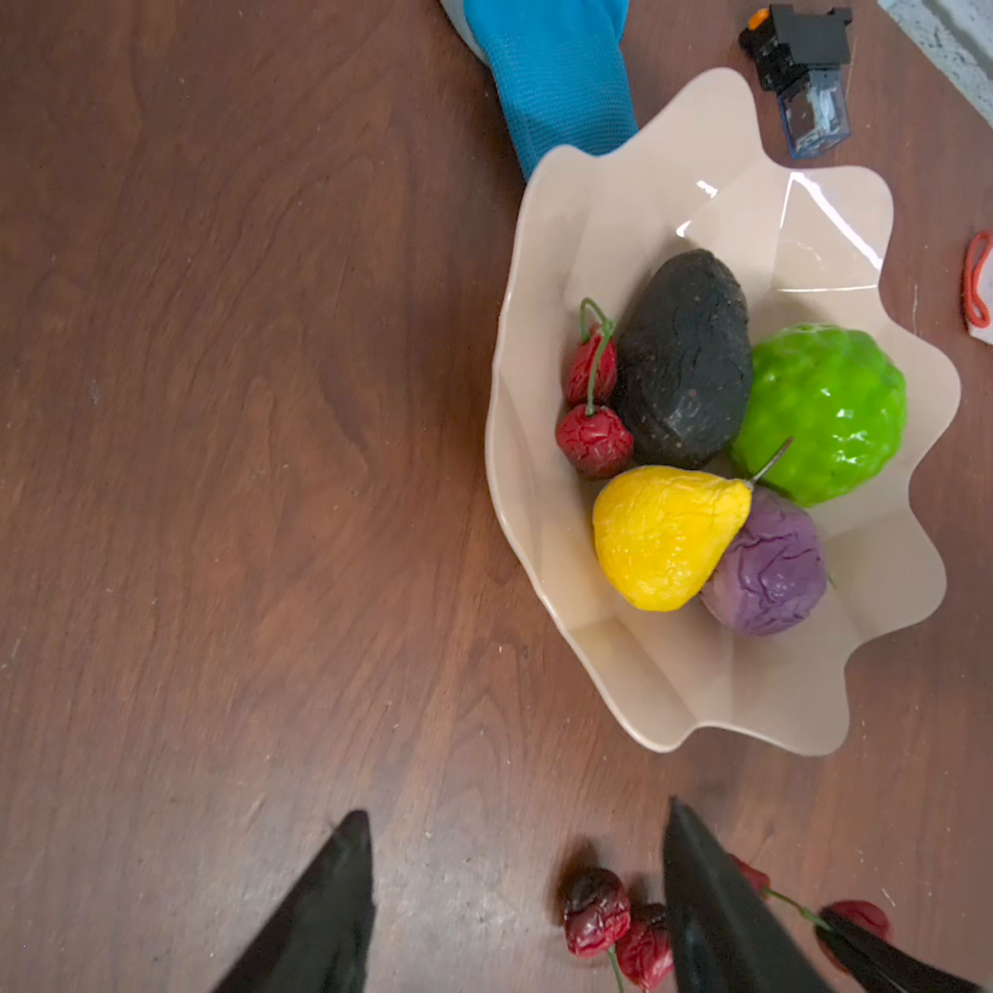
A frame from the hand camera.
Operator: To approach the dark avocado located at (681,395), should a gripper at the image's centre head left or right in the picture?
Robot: Right.
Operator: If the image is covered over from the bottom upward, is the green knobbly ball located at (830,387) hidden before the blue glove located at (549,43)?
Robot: Yes.
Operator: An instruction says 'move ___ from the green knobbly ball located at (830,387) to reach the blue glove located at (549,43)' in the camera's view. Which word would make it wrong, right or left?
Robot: Right.
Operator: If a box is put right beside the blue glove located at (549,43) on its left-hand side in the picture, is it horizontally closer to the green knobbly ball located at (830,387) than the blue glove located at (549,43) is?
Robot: No.
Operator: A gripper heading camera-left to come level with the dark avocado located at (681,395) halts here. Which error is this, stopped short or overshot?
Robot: Overshot.
